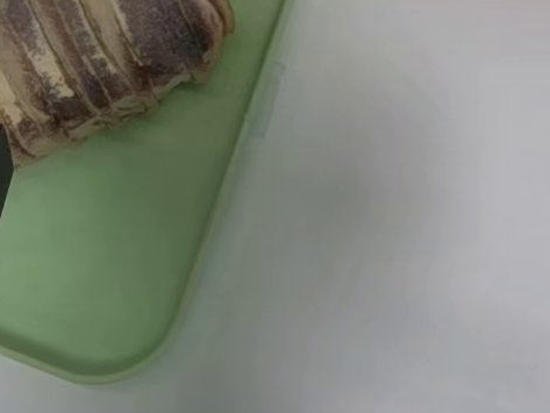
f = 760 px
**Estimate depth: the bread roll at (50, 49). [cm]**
26.3 centimeters

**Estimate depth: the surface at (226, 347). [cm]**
28.3 centimeters

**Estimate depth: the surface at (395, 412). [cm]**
27.4 centimeters

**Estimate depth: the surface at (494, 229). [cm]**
28.4 centimeters

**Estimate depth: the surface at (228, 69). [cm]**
30.0 centimeters

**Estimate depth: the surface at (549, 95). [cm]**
29.1 centimeters

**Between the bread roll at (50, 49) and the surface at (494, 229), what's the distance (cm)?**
17.4 centimeters

